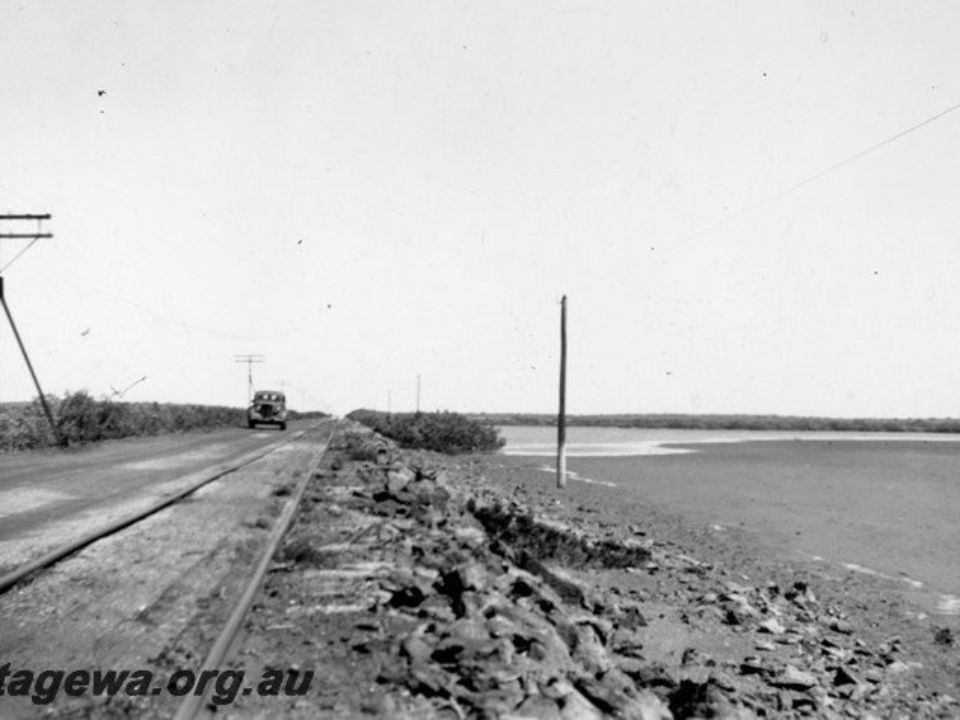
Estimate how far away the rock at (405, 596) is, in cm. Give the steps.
Edges: (389, 596), (427, 596)
Real size ≈ 34.4 cm
Size in the image = 427 - 389 = 38 px
Focal length ≈ 710 px
Depth = focal length * real size / size in the image = 710 * 34.4 / 38 = 642.7 cm
